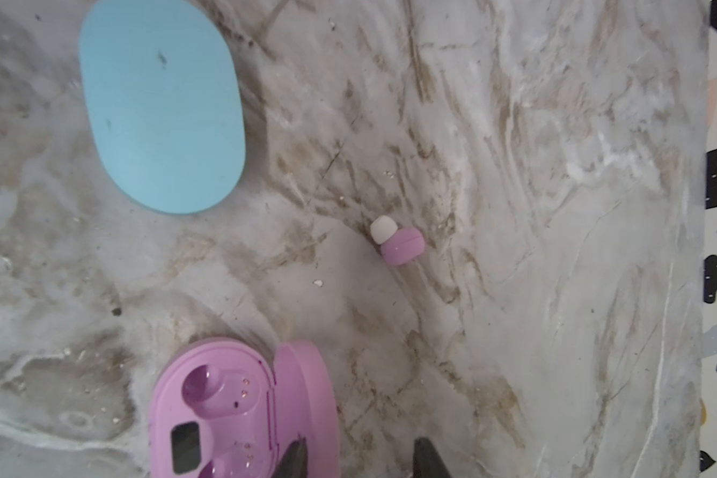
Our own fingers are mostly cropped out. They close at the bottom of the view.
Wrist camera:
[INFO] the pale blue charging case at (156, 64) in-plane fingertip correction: Left by 5.5cm, then up by 8.6cm.
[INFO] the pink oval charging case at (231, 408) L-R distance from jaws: Left by 4.4cm.
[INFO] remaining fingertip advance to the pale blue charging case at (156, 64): 5.1cm.
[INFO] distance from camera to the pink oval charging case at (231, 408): 12.7cm.
